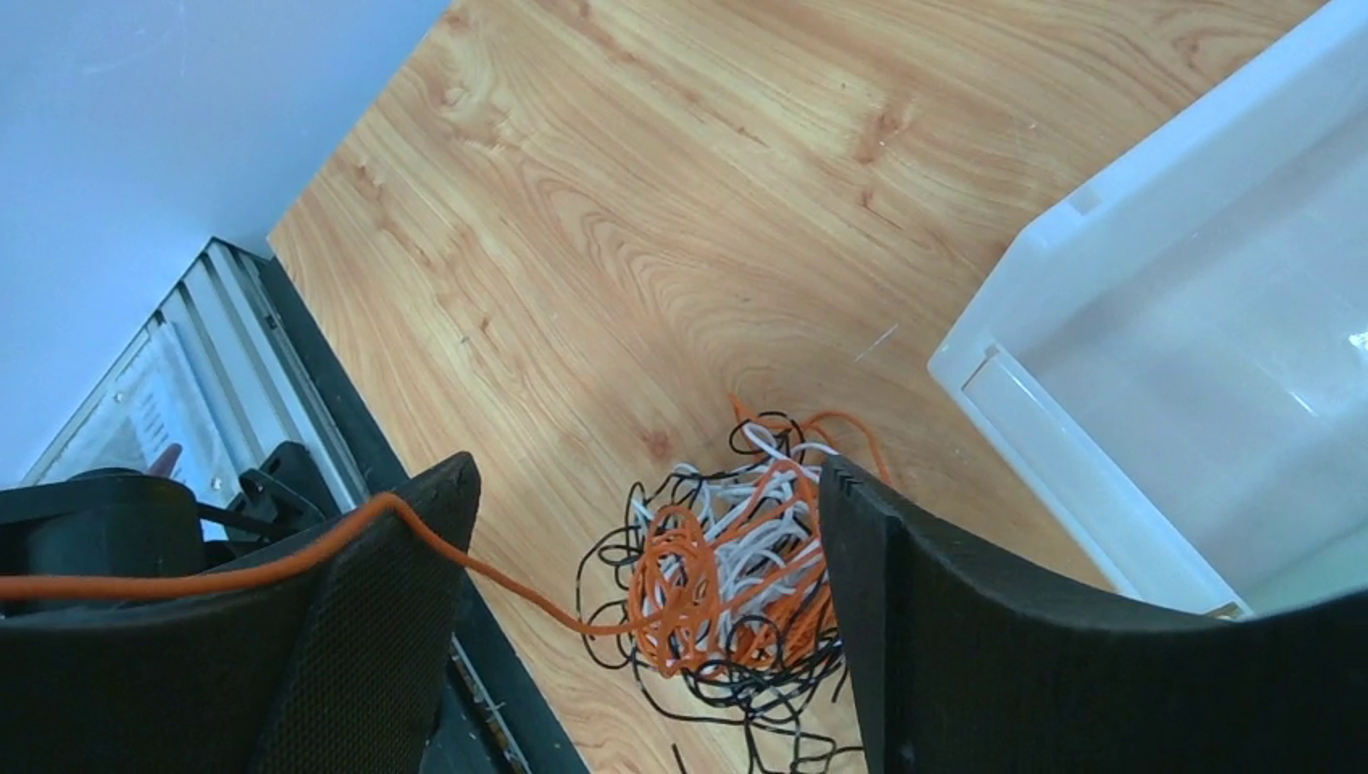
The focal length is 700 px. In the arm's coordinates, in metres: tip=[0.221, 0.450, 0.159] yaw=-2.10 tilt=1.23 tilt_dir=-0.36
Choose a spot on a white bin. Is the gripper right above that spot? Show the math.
White bin: pixel (1152, 358)
Spot straight below the gripper: (818, 539)
Offset right in the picture ~ 0.121 m
Offset up in the picture ~ 0.056 m
Picture right, in the arm's axes = (cos(yaw), sin(yaw)) = (cos(-2.10), sin(-2.10)) = (-0.505, -0.863)
Picture up, in the arm's axes = (-sin(yaw), cos(yaw)) = (0.863, -0.505)
Move = offset right * picture right + offset up * picture up = 0.121 * (-0.505, -0.863) + 0.056 * (0.863, -0.505) = (-0.013, -0.133) m
Goal = tip + move = (0.221, 0.450) + (-0.013, -0.133) = (0.208, 0.317) m
Length of the move = sqrt((-0.013)**2 + (-0.133)**2) = 0.134 m
Lined up (within 0.02 m)? 0.134 >= 0.02, so no
